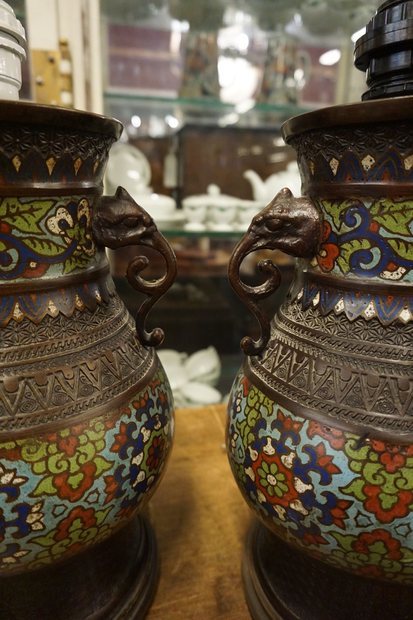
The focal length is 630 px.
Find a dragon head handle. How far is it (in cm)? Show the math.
Position in the image: (135, 232)
Endpoints: (117, 189), (162, 340)
Size in pixels = sqrt((162 - 117)^2 + (340 - 189)^2) = 158 px
Actual size ≈ 7.5 cm
Distance = focal length * actual size / size in pixels = 630 * 7.5 / 158 = 29.9 cm
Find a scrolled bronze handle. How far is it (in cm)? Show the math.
Position in the image: (274, 235)
Endpoints: (241, 347), (295, 198)
Size in pixels = sqrt((295 - 241)^2 + (347 - 198)^2) = 158 px
Actual size ≈ 7.4 cm
Distance = focal length * actual size / size in pixels = 630 * 7.4 / 158 = 29.5 cm
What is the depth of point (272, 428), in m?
0.29
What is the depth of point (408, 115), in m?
0.26
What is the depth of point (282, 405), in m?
0.29
